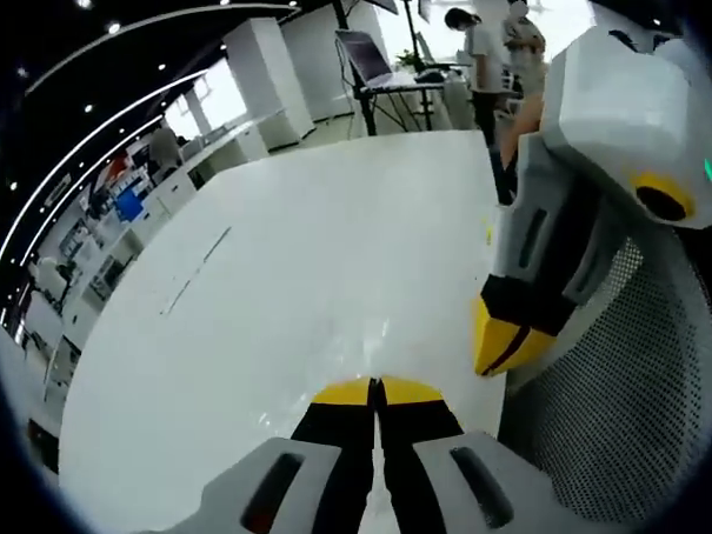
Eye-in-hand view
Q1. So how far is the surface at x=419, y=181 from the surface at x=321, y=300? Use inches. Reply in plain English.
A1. They're about 9.4in apart.

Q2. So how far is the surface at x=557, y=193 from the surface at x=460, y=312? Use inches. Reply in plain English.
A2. They're about 6.6in apart.

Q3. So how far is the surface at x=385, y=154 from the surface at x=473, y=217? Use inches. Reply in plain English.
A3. They're about 8.7in apart.

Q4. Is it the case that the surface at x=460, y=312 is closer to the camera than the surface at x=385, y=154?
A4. Yes

